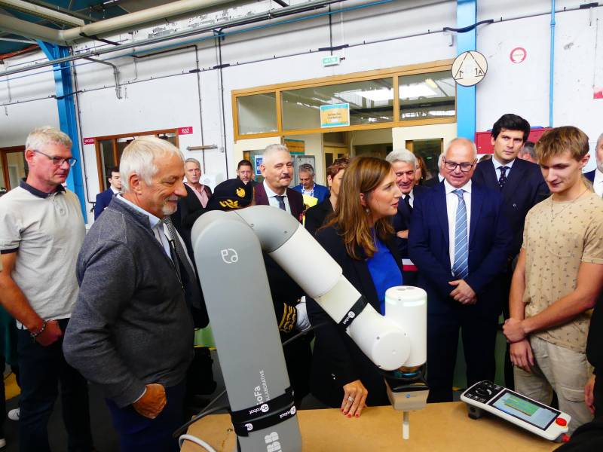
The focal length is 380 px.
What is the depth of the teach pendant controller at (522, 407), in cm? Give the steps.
Opposite edges: (460, 395), (569, 427)
Actual span ≈ 27.6 cm
Span in the image = √((569 - 460)² + (427 - 395)²) = 114 px
Distance = focal length · actual span / span in the image = 380 · 27.6 / 114 = 92.0 cm
